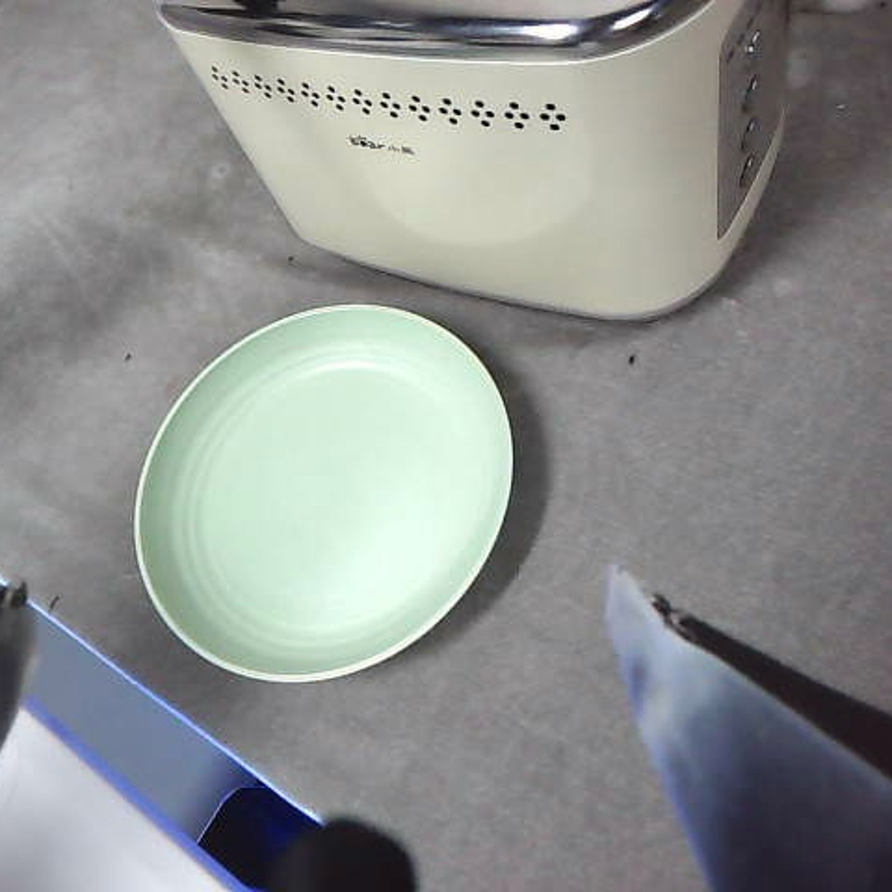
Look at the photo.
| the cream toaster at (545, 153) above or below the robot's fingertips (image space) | above |
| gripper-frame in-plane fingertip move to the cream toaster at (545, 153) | 8 centimeters right and 6 centimeters up |
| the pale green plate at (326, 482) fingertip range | 30 centimeters |
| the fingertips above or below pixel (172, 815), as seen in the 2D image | above |
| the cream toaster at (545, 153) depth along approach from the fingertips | 21 centimeters |
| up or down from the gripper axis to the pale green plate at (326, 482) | down |
